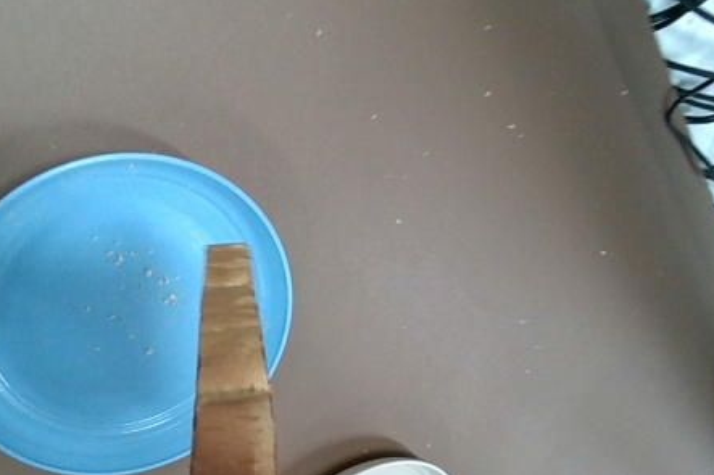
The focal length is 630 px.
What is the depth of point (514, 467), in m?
0.628
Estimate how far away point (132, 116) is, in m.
0.331
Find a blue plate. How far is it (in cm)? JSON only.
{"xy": [44, 321], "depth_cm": 34.6}
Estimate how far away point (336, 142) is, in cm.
39.0
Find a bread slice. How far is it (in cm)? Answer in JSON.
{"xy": [232, 417], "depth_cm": 13.7}
